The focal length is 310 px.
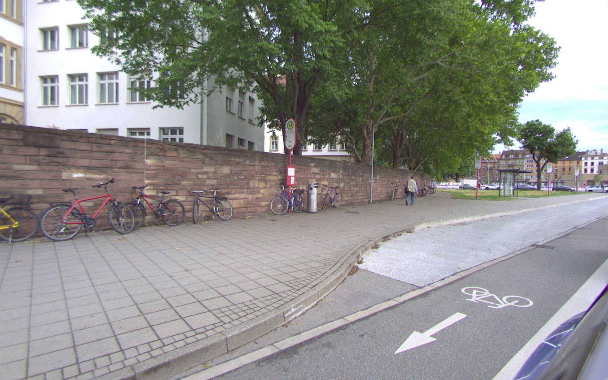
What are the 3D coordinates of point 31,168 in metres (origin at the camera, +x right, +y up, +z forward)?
(-5.57, 0.35, 6.52)

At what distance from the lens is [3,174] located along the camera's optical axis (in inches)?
242

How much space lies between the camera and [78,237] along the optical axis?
6.62m

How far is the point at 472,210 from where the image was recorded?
49.5 ft

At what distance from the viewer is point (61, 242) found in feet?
20.3

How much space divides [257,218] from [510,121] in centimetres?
2612

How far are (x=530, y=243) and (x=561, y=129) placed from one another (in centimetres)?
5387

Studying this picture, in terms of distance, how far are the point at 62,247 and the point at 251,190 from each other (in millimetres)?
6069

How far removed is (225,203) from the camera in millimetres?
10268

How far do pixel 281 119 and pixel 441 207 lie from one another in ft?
30.9

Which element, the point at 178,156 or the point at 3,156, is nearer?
the point at 3,156

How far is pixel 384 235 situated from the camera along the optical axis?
8385 mm

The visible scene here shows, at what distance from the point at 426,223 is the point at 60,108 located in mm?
23385

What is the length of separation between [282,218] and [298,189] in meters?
2.40

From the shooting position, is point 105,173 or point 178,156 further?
point 178,156

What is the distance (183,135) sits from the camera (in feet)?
62.0

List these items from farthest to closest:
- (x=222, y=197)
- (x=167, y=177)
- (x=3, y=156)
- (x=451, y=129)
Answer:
(x=451, y=129), (x=222, y=197), (x=167, y=177), (x=3, y=156)

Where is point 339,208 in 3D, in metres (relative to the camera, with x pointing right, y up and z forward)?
(1.78, -0.96, 14.08)

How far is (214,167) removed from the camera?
9.92 metres

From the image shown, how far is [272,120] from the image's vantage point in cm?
1771

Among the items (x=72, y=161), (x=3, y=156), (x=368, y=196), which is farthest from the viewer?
(x=368, y=196)

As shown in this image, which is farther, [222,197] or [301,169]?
[301,169]

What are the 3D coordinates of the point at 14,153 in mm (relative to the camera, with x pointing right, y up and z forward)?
(-5736, 643, 6313)
